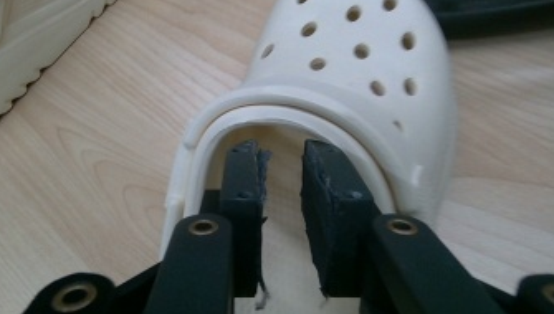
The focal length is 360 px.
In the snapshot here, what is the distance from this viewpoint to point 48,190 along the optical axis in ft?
0.729

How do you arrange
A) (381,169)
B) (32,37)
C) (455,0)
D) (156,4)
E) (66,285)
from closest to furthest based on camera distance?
1. (66,285)
2. (381,169)
3. (455,0)
4. (32,37)
5. (156,4)

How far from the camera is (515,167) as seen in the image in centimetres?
18.9

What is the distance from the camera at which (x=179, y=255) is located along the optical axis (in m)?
0.063

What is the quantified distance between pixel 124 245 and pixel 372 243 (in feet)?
0.555

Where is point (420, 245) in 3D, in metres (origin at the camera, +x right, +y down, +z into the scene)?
(0.027, 0.016, 0.069)

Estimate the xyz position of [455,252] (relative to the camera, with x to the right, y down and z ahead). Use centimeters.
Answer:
(8.5, 4.5, 17.7)

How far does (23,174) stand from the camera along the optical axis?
0.755ft

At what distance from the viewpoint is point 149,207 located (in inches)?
8.18

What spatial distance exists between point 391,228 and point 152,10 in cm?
26.6

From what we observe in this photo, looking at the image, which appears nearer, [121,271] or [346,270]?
[346,270]

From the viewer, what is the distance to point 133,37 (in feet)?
0.871

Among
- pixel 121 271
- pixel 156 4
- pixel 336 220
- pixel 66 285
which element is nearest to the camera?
pixel 66 285

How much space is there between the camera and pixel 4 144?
0.243 meters

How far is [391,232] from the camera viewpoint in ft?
0.238

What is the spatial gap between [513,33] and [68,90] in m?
0.296

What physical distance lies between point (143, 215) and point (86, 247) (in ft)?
0.123

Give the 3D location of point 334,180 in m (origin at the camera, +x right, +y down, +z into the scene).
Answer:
(0.013, 0.005, 0.083)

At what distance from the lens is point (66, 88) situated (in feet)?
0.836

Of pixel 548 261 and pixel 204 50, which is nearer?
pixel 548 261

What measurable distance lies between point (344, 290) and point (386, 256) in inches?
0.70
